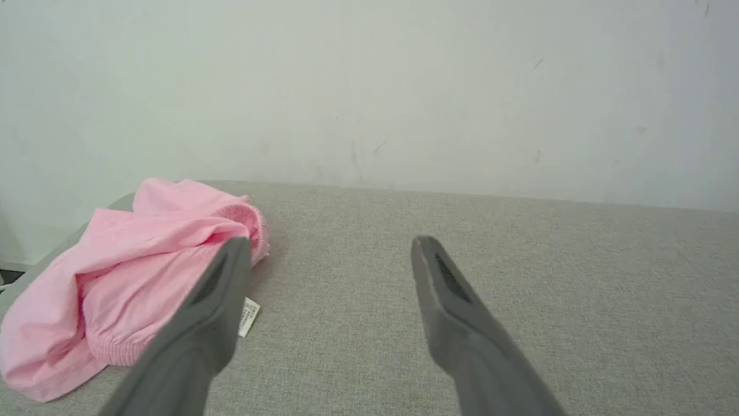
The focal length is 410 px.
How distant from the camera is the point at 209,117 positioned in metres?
0.626

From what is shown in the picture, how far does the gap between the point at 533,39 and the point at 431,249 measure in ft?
1.678

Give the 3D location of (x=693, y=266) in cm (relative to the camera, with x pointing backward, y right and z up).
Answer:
(-34.1, 27.1, -4.9)

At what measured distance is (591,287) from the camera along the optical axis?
0.315 meters

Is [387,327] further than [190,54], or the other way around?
[190,54]

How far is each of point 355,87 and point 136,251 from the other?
0.401 metres

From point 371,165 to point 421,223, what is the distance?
254 mm

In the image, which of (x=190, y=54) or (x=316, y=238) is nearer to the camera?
(x=316, y=238)

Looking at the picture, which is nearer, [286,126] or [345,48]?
[345,48]

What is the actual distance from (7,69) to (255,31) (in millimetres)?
448

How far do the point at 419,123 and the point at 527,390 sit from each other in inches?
21.69

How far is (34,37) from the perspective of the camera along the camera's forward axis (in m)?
0.588

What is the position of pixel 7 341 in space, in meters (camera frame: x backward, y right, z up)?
(-0.234, -0.231, -0.085)

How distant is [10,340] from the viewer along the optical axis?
0.234 m

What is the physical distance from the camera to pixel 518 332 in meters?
0.274

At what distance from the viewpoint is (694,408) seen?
226mm

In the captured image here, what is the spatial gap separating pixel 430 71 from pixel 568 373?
42.1 cm

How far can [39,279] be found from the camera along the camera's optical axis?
10.36 inches

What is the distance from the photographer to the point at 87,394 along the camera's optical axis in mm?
235

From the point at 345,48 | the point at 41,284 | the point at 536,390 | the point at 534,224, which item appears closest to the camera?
the point at 536,390

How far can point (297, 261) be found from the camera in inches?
13.49

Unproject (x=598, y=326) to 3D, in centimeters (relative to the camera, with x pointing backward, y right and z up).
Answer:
(-27.9, 15.6, -8.1)

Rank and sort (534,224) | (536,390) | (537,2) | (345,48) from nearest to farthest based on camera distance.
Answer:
(536,390), (534,224), (537,2), (345,48)
